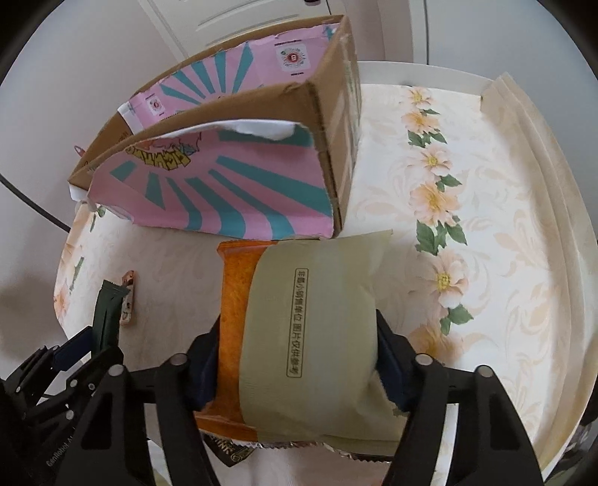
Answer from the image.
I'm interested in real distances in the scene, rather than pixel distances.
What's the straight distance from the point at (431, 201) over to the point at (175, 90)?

approx 32.2 centimetres

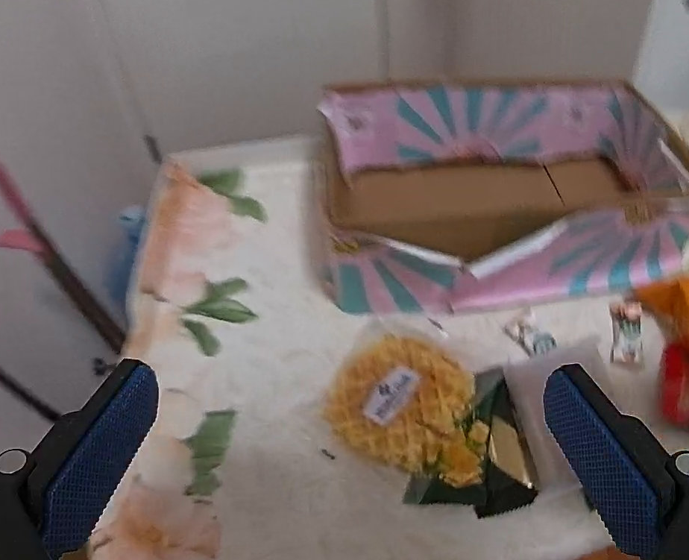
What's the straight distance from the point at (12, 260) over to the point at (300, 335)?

approx 73.4 centimetres

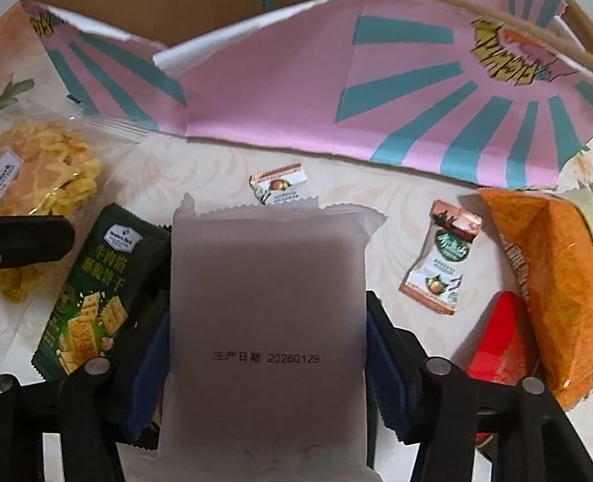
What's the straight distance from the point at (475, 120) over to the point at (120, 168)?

approx 19.0 centimetres

